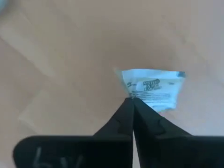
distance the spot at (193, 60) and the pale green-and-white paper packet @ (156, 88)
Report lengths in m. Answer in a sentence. The vector from the spot at (193, 60) to the pale green-and-white paper packet @ (156, 88) has a length of 0.036 m.
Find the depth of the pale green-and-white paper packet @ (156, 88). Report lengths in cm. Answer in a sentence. The pale green-and-white paper packet @ (156, 88) lies at roughly 11.5 cm from the camera.
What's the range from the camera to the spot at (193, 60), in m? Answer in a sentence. The distance from the camera to the spot at (193, 60) is 0.114 m.
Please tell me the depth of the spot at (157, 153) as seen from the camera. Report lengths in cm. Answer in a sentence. The spot at (157, 153) lies at roughly 5.5 cm from the camera.
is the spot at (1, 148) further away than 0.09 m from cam yes
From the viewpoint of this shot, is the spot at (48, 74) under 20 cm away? yes
